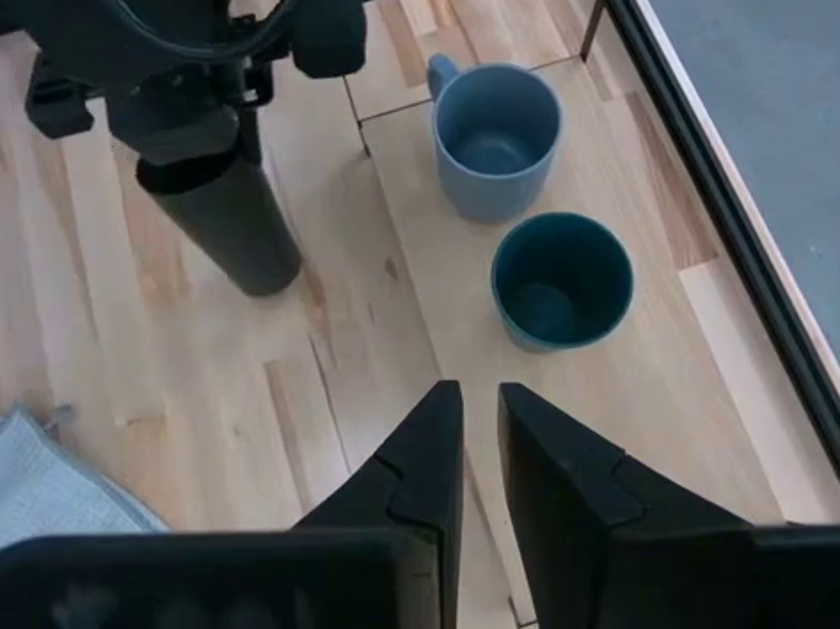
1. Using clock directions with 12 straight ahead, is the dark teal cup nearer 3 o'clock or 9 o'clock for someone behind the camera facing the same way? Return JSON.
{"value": "3 o'clock"}
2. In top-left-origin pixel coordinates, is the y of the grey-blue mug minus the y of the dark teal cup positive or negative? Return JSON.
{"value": "negative"}
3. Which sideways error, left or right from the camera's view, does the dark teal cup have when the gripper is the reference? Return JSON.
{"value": "right"}
